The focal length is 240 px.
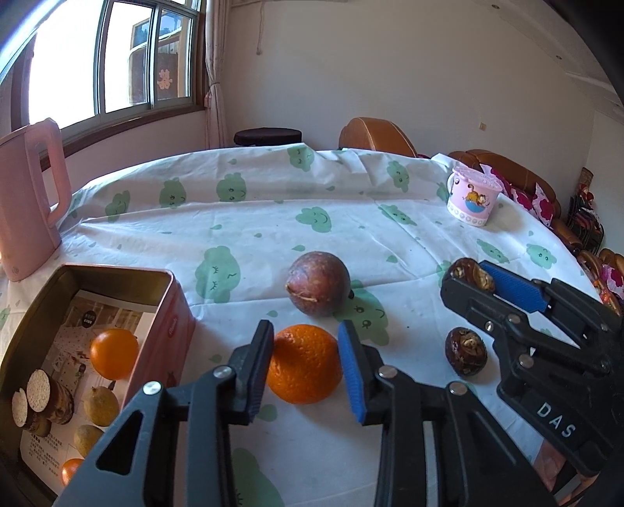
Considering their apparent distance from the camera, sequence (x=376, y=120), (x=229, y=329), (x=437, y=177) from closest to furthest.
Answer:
1. (x=229, y=329)
2. (x=437, y=177)
3. (x=376, y=120)

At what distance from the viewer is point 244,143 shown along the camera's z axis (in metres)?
1.760

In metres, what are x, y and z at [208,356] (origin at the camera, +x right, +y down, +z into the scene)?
(-0.066, 0.061, 0.146)

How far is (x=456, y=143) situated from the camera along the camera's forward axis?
1989 millimetres

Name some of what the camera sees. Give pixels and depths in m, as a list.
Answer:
- tin box (171, 296): 0.130 m
- tablecloth (272, 210): 0.309 m
- small orange fruit (114, 353): 0.109 m
- purple-brown round fruit (318, 282): 0.158 m

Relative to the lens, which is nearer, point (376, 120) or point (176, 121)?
point (376, 120)

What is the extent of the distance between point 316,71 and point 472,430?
2555 mm

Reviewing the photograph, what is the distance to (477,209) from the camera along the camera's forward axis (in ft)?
1.063

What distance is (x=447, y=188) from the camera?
403mm

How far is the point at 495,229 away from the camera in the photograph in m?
0.339

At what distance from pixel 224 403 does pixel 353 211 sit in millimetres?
303

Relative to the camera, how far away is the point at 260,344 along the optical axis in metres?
0.095

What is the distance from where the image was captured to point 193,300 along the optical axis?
0.182m

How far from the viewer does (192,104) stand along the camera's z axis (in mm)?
1558

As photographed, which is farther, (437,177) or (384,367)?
(437,177)

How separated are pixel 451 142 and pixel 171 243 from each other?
2827mm

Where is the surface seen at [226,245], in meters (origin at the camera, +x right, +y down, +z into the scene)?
(-0.084, -0.023, 0.242)

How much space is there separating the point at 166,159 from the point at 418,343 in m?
0.424
